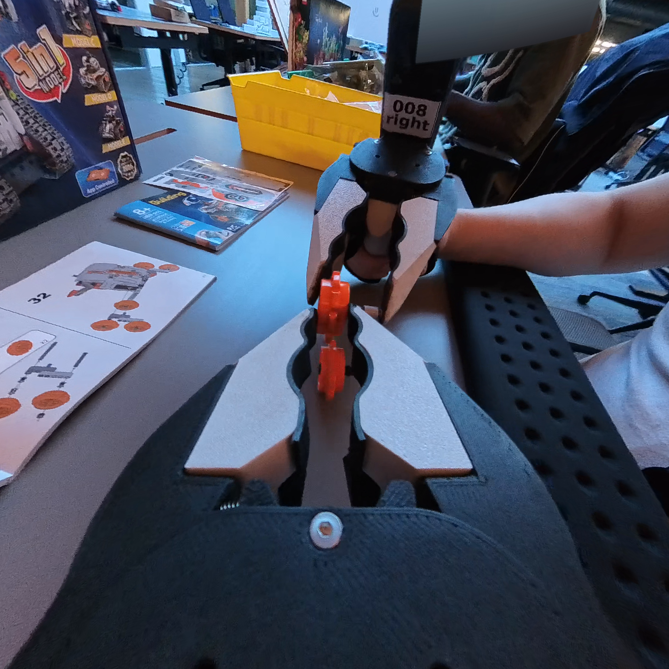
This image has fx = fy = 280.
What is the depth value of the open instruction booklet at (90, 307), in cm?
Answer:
21.5 cm from the camera.
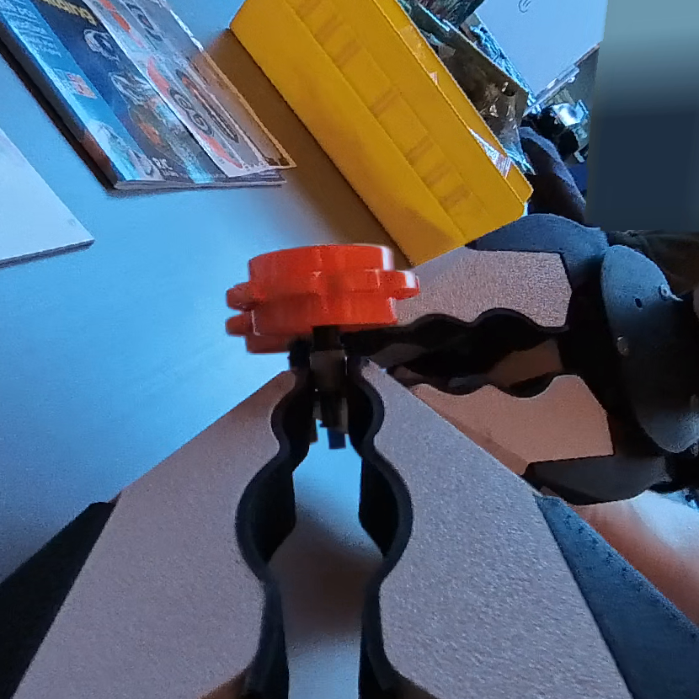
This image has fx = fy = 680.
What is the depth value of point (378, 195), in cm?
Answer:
59.2 cm from the camera.
